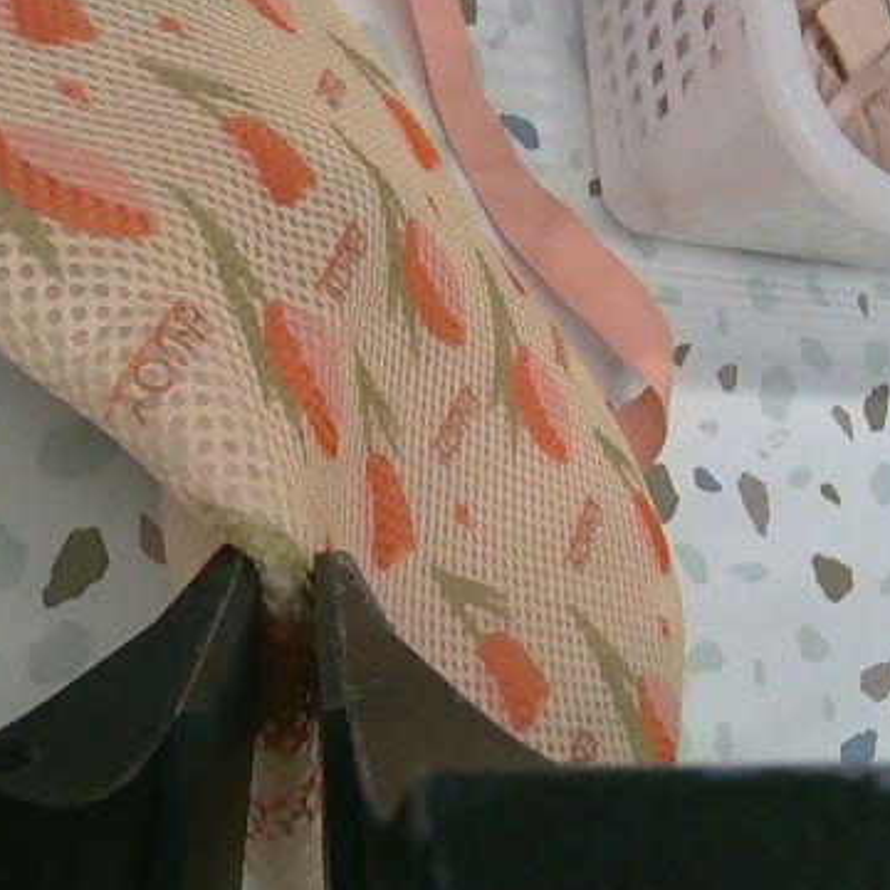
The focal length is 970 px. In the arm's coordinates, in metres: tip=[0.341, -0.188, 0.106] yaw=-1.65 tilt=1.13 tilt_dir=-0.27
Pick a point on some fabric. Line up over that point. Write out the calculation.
Fabric: pixel (16, 53)
Where the gripper would land: (289, 572)
Error right in the picture ≈ -0.047 m
Error up in the picture ≈ 0.085 m
Picture right, in the arm's axes = (cos(yaw), sin(yaw)) = (cos(-1.65), sin(-1.65)) = (-0.079, -0.997)
Picture up, in the arm's axes = (-sin(yaw), cos(yaw)) = (0.997, -0.079)
Move = error right × picture right + error up × picture up = -0.047 × (-0.079, -0.997) + 0.085 × (0.997, -0.079) = (0.088, 0.040) m
Target = tip + move = (0.341, -0.188) + (0.088, 0.040) = (0.429, -0.148) m
Distance to move = √(0.088² + 0.040²) = 0.097 m
Already lined up (within 0.02 m)? 0.097 ≥ 0.02, so no
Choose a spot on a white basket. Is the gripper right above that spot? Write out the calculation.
White basket: pixel (725, 152)
Where the gripper would land: (289, 572)
Error right in the picture ≈ 0.117 m
Error up in the picture ≈ 0.107 m
Picture right, in the arm's axes = (cos(yaw), sin(yaw)) = (cos(-1.65), sin(-1.65)) = (-0.079, -0.997)
Picture up, in the arm's axes = (-sin(yaw), cos(yaw)) = (0.997, -0.079)
Move = error right × picture right + error up × picture up = 0.117 × (-0.079, -0.997) + 0.107 × (0.997, -0.079) = (0.097, -0.125) m
Target = tip + move = (0.341, -0.188) + (0.097, -0.125) = (0.438, -0.313) m
Distance to move = √(0.097² + (-0.125)²) = 0.158 m
Lined up (within 0.02 m)? 0.158 ≥ 0.02, so no
